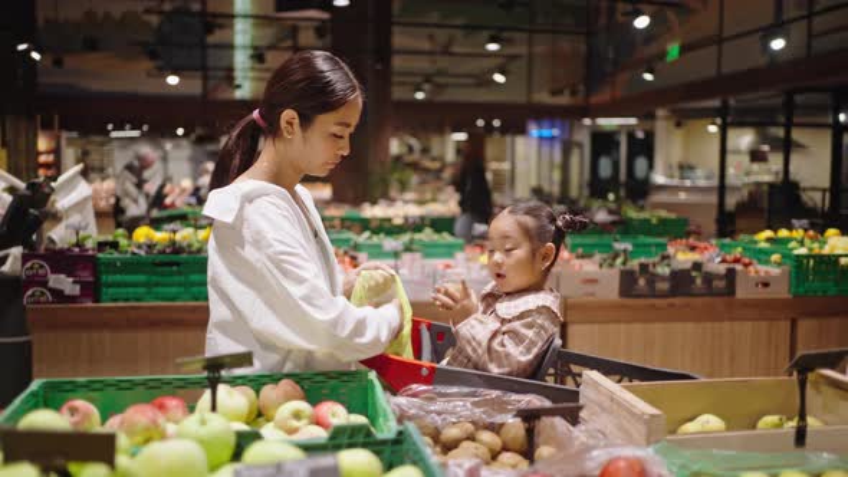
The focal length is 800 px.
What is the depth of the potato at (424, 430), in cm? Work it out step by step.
Edges: (412, 421), (439, 433)
True size ≈ 6.6 cm
Size in pixels = √((439 − 412)² + (433 − 421)²) = 30 px
Depth = focal length × true size / size in pixels = 800 × 6.6 / 30 = 176.0 cm
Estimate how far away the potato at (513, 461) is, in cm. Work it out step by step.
Edges: (494, 459), (529, 462)
True size ≈ 7.5 cm
Size in pixels = √((529 − 494)² + (462 − 459)²) = 35 px
Depth = focal length × true size / size in pixels = 800 × 7.5 / 35 = 171.4 cm
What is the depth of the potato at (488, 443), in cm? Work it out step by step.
Edges: (476, 431), (501, 451)
True size ≈ 7.0 cm
Size in pixels = √((501 − 476)² + (451 − 431)²) = 32 px
Depth = focal length × true size / size in pixels = 800 × 7.0 / 32 = 175.0 cm
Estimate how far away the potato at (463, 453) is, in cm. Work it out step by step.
Edges: (447, 453), (477, 453)
True size ≈ 6.3 cm
Size in pixels = 477 − 447 = 30 px
Depth = focal length × true size / size in pixels = 800 × 6.3 / 30 = 168.0 cm
